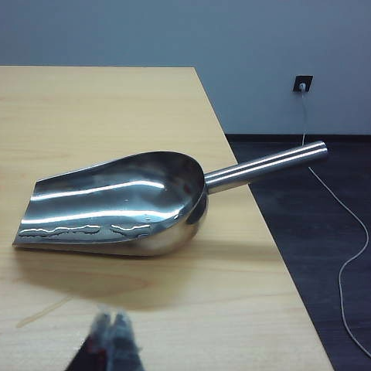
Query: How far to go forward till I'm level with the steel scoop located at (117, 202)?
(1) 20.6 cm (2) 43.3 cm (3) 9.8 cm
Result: 1
